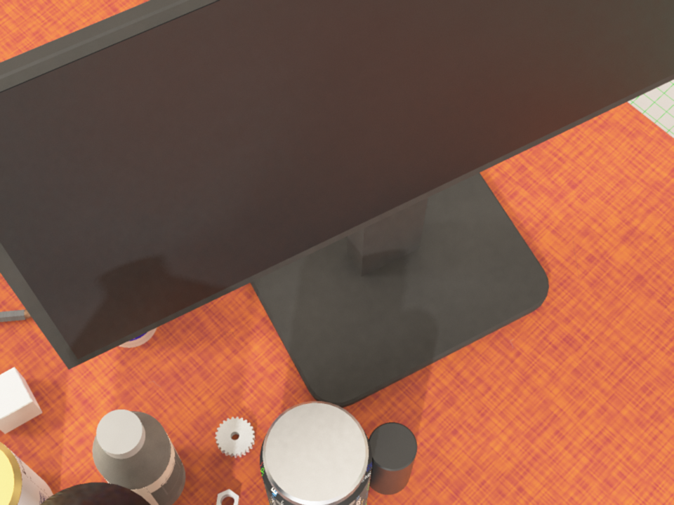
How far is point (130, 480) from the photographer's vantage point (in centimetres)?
74.0

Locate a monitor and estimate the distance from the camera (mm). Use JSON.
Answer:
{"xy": [297, 160], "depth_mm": 651}

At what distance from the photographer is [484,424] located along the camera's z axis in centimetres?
86.0

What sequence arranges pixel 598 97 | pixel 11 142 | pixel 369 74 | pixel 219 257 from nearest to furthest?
1. pixel 11 142
2. pixel 369 74
3. pixel 219 257
4. pixel 598 97

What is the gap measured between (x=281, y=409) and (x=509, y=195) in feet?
0.891

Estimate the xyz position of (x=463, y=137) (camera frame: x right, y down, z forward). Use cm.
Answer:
(8.6, -7.8, 74.0)

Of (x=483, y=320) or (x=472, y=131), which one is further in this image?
(x=483, y=320)

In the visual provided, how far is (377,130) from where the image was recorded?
2.196 ft

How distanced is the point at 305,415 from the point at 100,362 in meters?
0.232

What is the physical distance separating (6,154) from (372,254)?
0.410 metres

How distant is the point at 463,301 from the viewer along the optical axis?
2.928ft

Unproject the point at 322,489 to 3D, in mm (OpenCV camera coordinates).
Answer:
(-9, 153, 703)

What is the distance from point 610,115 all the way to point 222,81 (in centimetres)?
53.1

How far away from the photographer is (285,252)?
2.482ft

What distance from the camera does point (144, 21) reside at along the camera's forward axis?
47.4cm

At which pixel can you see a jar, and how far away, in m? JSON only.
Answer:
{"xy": [316, 457], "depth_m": 0.712}

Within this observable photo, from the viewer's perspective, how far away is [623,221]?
3.064 ft

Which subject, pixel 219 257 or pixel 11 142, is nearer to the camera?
pixel 11 142

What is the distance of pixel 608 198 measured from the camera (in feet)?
3.094
